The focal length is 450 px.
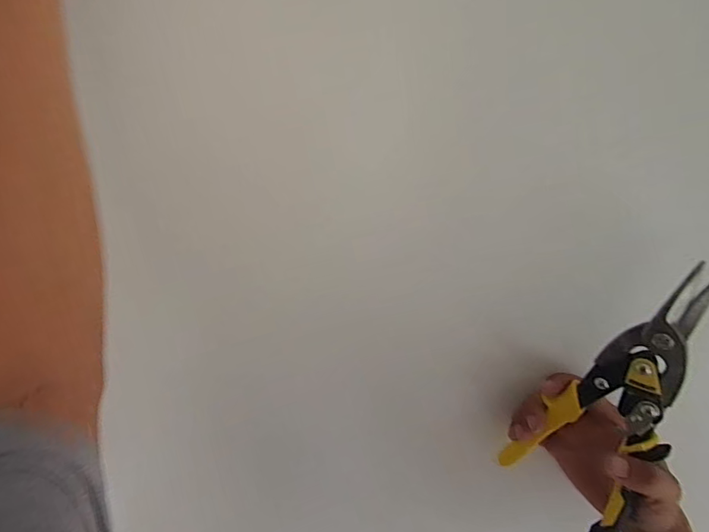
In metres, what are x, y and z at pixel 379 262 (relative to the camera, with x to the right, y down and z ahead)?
(0.031, -0.005, 0.564)

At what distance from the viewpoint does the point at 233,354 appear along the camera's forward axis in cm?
55.4

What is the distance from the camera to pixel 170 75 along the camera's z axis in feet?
1.436

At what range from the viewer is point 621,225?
461mm

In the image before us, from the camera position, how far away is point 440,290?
565 mm

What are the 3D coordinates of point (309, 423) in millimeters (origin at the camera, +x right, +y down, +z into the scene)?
(-57, 199, 569)

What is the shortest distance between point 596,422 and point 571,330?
0.171 meters

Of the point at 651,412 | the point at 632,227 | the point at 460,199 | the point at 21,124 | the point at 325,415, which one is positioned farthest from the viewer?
the point at 325,415

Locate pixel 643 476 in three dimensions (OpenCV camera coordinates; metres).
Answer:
(0.210, 0.153, 0.328)

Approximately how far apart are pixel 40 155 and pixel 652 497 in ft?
1.515

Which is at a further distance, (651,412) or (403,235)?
(403,235)

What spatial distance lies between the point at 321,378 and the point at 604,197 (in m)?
0.382

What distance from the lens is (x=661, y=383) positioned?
1.055 ft

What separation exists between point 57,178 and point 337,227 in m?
0.337

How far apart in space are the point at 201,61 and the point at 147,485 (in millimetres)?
449

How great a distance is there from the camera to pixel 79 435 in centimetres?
23.3

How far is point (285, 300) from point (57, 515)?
0.373m

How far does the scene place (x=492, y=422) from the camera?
1.752 feet

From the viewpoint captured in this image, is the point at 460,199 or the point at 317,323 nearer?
the point at 460,199

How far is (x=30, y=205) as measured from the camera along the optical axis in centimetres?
23.9

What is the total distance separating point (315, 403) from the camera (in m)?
0.575

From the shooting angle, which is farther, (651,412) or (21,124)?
(651,412)

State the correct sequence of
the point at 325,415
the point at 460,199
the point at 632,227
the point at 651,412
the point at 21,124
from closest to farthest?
the point at 21,124 → the point at 651,412 → the point at 632,227 → the point at 460,199 → the point at 325,415
